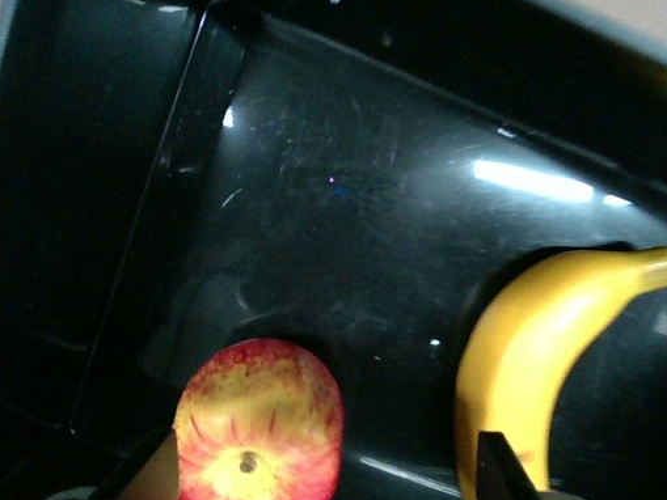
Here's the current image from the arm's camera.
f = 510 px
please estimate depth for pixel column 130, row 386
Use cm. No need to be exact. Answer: 25 cm
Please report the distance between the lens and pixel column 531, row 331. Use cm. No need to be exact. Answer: 20 cm
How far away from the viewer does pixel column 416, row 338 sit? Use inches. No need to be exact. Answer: 9 in
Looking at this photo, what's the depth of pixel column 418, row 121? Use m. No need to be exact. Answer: 0.22 m
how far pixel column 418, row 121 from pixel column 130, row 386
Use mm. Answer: 184 mm
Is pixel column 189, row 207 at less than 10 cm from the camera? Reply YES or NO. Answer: NO
